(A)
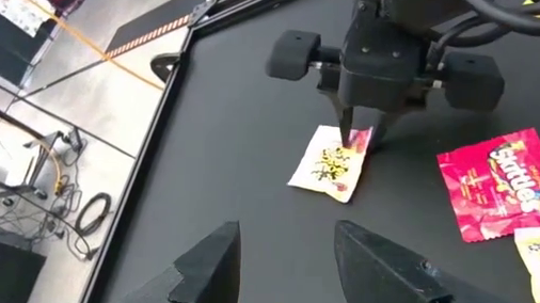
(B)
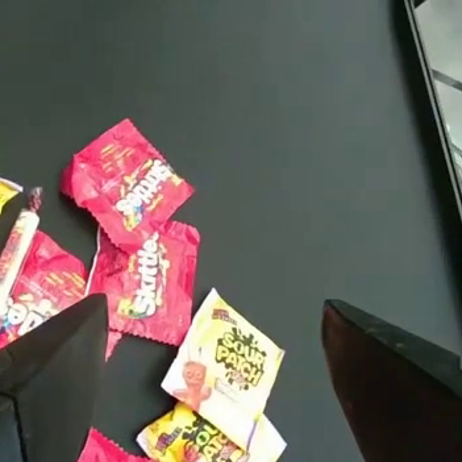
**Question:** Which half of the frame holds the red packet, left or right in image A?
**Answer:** Right.

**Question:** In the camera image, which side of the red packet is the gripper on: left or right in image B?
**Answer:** Right.

